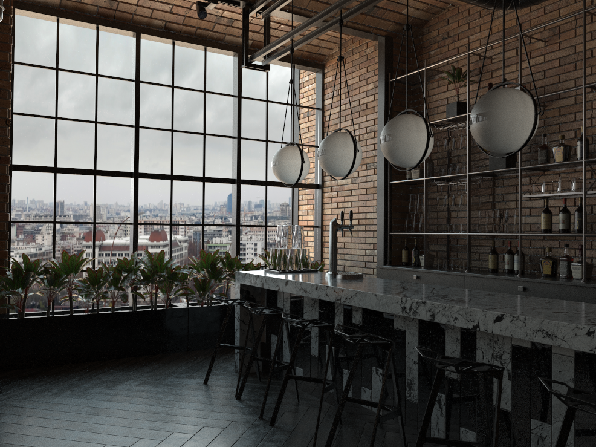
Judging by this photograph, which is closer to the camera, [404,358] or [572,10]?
[404,358]

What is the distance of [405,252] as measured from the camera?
6.00 m

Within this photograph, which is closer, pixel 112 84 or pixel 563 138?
pixel 563 138

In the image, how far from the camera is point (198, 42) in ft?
20.4

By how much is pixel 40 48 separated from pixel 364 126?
3.60 metres

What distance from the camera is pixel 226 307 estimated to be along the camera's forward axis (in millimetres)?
5830

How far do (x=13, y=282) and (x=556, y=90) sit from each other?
16.8 ft

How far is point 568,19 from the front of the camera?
4640 millimetres

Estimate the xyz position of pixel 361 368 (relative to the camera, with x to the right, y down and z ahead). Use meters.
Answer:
(0.42, 0.96, 3.58)

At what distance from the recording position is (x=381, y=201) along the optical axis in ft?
20.0

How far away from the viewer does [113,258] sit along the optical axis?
5.78 m

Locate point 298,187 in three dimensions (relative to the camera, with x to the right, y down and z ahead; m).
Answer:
(0.01, -0.47, 7.00)

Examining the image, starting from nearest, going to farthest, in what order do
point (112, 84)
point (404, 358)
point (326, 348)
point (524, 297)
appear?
point (524, 297) → point (404, 358) → point (326, 348) → point (112, 84)

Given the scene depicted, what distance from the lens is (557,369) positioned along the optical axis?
94.0 inches

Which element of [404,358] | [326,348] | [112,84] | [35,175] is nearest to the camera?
[404,358]

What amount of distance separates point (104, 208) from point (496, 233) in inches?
156

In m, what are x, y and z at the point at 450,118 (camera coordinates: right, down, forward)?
(1.50, -1.03, 5.28)

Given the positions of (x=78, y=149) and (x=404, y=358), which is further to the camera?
(x=78, y=149)

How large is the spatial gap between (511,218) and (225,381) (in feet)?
9.38

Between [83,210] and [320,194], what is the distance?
2.97m

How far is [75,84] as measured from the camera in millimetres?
5603

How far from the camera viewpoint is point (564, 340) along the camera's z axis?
7.03ft

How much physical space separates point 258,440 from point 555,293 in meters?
2.55
